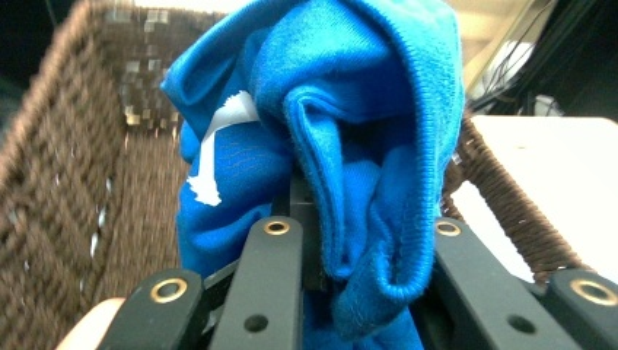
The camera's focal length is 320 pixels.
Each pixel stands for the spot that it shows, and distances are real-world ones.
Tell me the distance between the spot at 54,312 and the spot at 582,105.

176.0 centimeters

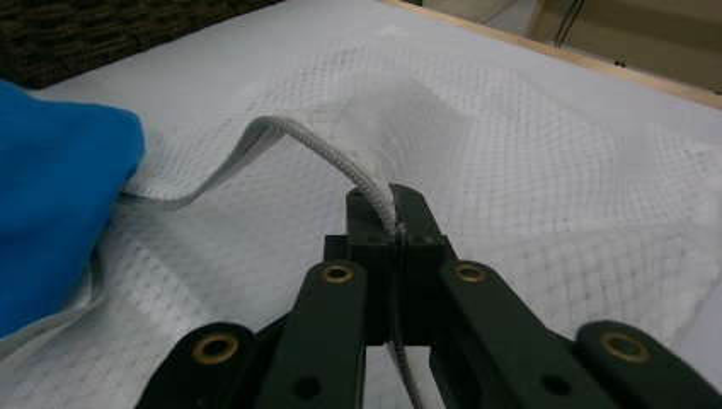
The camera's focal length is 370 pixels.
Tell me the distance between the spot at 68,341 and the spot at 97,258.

3.7 centimeters

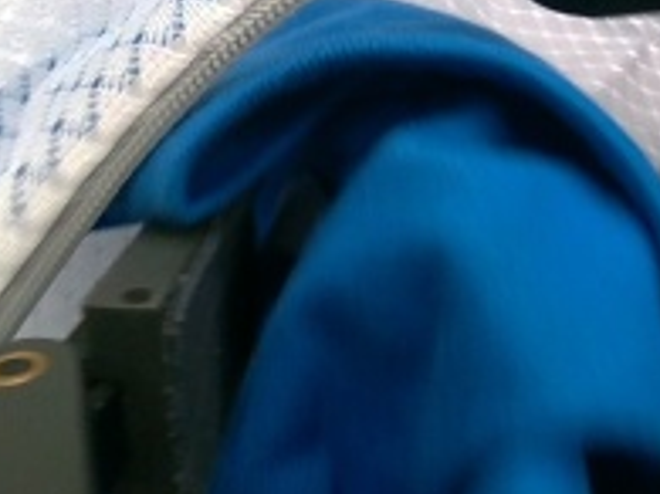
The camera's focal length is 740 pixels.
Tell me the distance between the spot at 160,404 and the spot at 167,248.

1.8 centimeters

